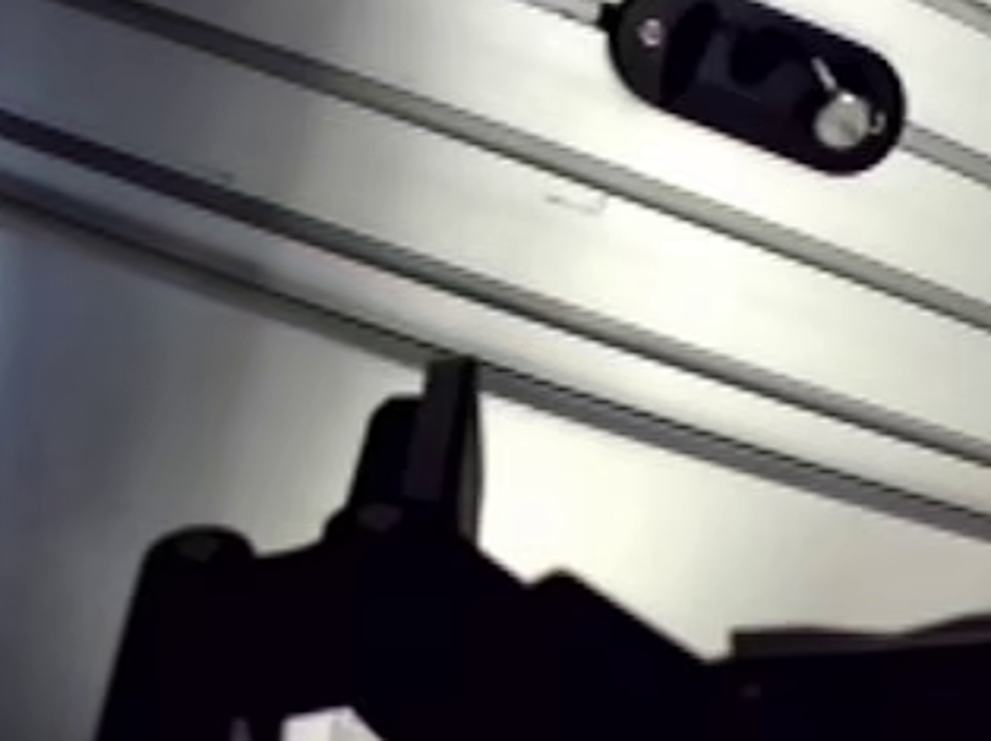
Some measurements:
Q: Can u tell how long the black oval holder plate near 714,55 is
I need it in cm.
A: 10.6cm
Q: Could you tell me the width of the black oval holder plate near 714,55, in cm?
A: 4.3cm
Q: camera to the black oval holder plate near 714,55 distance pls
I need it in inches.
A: 14.5in
